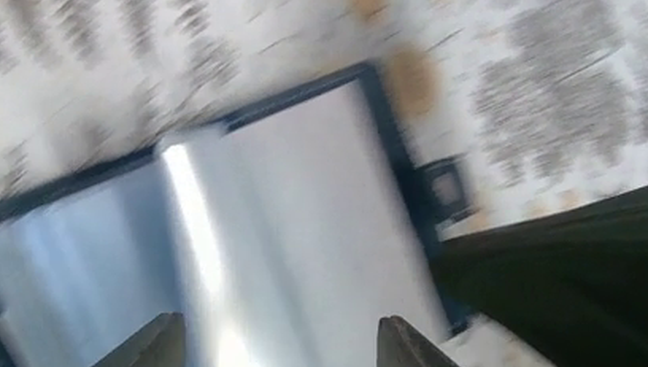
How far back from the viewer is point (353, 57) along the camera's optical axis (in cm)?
27.1

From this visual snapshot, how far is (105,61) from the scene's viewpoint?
20.5cm

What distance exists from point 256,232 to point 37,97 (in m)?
0.076

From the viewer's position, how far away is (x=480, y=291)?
20.3 cm

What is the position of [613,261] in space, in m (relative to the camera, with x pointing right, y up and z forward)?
(0.076, -0.021, 0.181)

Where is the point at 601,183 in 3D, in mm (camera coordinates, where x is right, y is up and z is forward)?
(150, -1, 378)

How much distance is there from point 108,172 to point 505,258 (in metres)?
0.117

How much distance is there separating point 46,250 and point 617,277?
15.4 centimetres

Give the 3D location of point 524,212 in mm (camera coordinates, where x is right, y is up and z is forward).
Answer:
(95, -14, 329)

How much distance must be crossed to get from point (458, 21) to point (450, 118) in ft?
0.155

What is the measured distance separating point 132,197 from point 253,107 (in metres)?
0.055

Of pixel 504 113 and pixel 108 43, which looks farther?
pixel 504 113

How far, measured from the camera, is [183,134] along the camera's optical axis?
0.212 metres

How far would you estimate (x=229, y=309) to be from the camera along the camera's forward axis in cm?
19.4

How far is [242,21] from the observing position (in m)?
0.240

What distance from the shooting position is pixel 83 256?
0.190 metres

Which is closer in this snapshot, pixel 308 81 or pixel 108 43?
pixel 108 43

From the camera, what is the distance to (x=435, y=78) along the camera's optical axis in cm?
30.1

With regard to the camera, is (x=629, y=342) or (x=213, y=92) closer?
(x=629, y=342)

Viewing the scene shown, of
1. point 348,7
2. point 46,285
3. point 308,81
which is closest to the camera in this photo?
point 46,285

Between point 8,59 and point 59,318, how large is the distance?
7.3 cm

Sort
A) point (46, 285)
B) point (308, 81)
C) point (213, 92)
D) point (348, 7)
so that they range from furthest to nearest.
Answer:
1. point (348, 7)
2. point (308, 81)
3. point (213, 92)
4. point (46, 285)

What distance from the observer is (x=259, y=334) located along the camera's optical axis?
0.675ft
